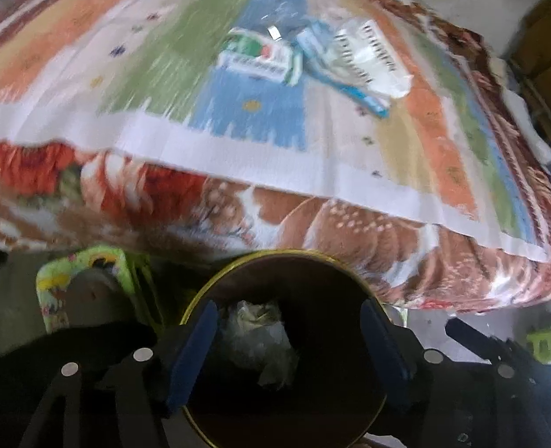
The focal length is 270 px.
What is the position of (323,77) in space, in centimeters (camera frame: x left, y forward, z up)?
(-6.4, 33.1, 20.3)

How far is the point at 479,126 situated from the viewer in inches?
20.56

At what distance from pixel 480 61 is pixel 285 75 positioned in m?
1.193

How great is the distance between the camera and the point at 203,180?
224mm

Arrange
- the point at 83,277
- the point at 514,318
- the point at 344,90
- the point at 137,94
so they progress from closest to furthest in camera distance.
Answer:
the point at 137,94
the point at 344,90
the point at 83,277
the point at 514,318

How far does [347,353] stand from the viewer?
13.55 inches

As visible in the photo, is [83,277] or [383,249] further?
[83,277]

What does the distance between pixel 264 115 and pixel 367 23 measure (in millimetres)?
229

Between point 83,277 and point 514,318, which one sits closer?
point 83,277

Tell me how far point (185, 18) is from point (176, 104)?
0.211 meters

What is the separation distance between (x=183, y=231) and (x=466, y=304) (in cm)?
53.2

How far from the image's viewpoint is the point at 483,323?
3.431 ft

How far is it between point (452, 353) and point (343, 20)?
1.296 m

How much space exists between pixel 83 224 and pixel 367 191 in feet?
1.025

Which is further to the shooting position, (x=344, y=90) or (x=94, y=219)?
(x=344, y=90)

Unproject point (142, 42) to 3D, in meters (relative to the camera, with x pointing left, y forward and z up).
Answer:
(0.174, 0.261, 0.236)

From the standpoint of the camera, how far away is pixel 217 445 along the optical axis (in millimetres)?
186

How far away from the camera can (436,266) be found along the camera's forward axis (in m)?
0.309

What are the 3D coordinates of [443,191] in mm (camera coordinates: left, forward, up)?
(-239, 330, 49)

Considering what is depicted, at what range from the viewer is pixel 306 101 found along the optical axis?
29.7 centimetres

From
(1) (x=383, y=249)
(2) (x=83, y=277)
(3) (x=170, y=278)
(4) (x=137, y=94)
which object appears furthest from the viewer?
(3) (x=170, y=278)

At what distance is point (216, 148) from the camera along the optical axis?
23.4 cm

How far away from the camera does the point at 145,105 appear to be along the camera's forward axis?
0.222 metres
